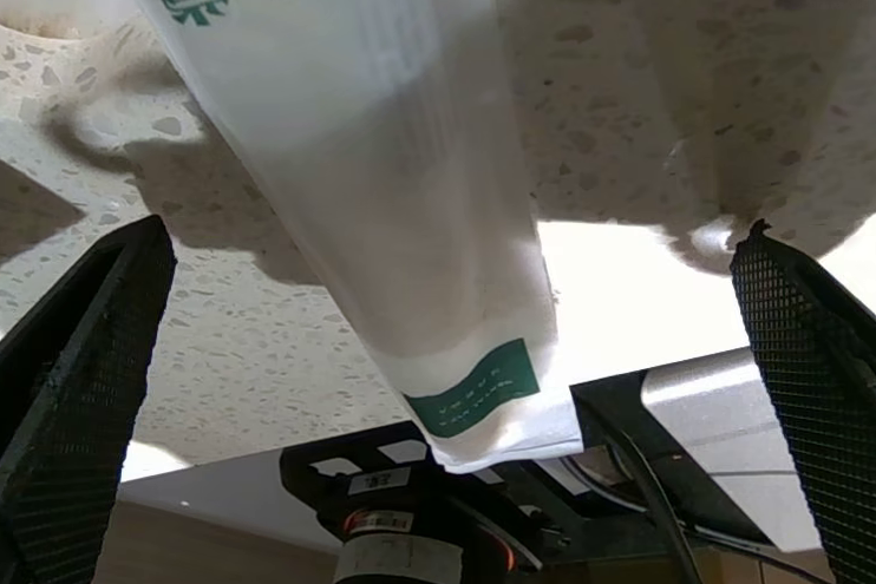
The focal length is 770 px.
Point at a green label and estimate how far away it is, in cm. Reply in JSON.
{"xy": [451, 411], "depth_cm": 16.4}
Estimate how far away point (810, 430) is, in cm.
9.9
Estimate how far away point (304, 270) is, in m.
0.146
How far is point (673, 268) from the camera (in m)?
0.138
